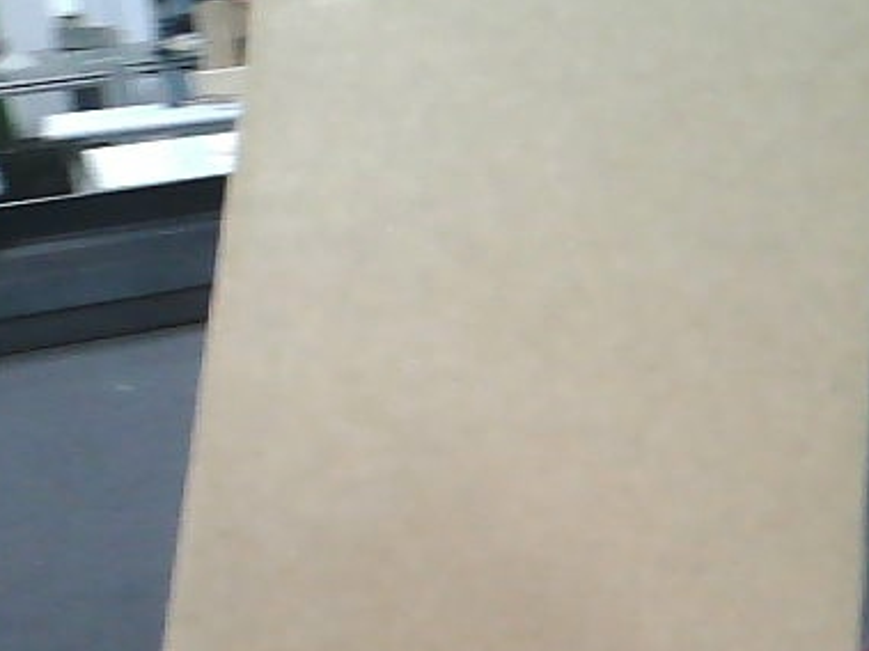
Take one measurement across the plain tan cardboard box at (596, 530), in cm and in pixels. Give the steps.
Actual size ≈ 5.0 cm
Edges: (183, 507), (863, 545)
Size in pixels = √((863 - 183)² + (545 - 507)²) = 681 px
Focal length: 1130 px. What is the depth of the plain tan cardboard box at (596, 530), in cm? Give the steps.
Depth = focal length · actual size / size in pixels = 1130 · 5.0 / 681 = 8.3 cm
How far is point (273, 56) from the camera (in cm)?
8.8
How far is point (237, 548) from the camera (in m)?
0.082
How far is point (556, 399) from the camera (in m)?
0.082
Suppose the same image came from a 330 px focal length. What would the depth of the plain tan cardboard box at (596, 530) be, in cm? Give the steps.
Depth = focal length · actual size / size in pixels = 330 · 5.0 / 681 = 2.4 cm
